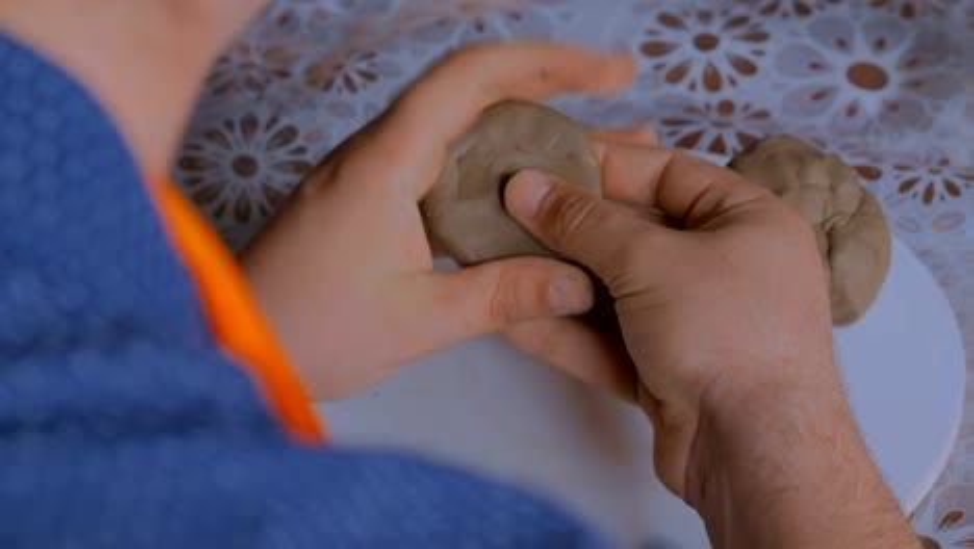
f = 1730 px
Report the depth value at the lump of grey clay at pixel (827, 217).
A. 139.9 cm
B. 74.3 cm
B.
